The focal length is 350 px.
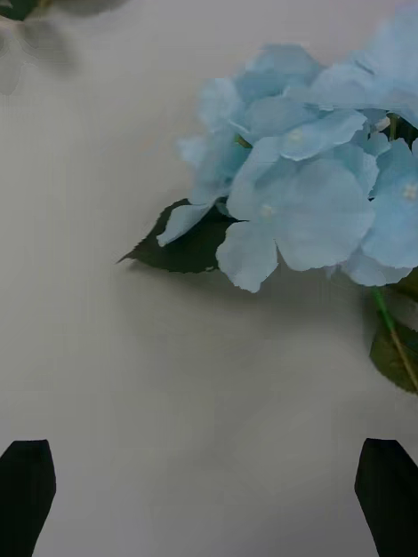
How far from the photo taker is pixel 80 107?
239mm

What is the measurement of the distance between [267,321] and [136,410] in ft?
0.293

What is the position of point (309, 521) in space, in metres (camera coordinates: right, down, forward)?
(0.052, 0.127, 0.180)

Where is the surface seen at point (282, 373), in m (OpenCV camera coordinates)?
(0.042, 0.054, 0.198)

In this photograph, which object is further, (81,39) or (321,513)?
(81,39)

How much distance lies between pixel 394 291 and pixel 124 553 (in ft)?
0.677

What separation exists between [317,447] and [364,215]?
5.21 inches

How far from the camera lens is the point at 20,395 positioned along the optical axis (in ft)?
0.630

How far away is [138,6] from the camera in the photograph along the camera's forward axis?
26.2cm

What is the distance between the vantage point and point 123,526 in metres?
0.178

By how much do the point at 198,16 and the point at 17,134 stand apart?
0.161m

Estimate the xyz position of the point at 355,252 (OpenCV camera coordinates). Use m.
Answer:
(0.055, -0.010, 0.131)

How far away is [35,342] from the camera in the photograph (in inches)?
7.85

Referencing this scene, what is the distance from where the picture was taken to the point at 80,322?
0.666 feet

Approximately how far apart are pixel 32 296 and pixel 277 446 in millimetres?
164

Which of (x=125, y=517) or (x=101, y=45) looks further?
(x=101, y=45)

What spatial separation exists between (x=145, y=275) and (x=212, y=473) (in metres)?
0.116

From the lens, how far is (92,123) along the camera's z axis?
23.6cm

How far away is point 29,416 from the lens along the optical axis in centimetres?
19.0

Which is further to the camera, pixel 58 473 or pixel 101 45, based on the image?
pixel 101 45

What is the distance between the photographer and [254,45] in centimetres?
25.5
